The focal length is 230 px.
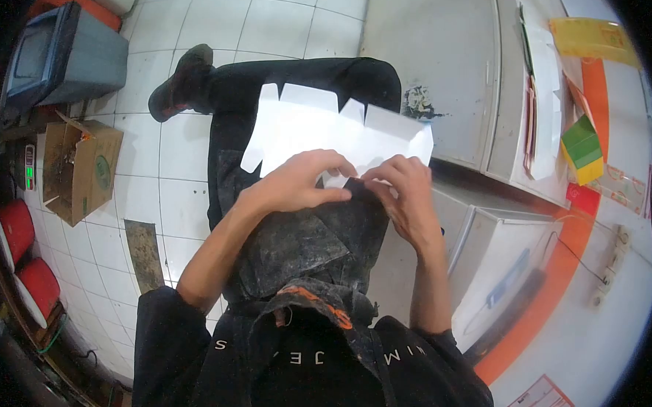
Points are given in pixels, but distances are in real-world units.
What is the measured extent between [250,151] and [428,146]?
32.1 cm

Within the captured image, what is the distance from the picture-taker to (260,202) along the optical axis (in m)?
0.292

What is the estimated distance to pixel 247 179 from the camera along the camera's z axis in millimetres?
378

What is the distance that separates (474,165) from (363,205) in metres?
0.226

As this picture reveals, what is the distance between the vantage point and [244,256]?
352 millimetres

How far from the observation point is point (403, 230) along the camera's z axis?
0.993 feet

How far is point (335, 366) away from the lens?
23.3 centimetres

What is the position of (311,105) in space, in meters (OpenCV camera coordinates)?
(-0.024, -0.166, 0.361)

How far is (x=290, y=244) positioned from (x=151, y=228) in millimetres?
1039

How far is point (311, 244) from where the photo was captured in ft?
1.120

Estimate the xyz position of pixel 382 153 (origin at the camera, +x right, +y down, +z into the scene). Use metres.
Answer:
(0.097, -0.086, 0.377)

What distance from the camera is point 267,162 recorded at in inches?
15.09

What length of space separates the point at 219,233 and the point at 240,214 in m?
0.042

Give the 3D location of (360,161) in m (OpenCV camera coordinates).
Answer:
(0.060, -0.072, 0.383)

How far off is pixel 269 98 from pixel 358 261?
328 mm

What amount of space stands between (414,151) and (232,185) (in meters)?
0.323

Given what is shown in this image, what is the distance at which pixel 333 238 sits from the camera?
355 millimetres

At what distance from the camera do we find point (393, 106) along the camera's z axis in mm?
364
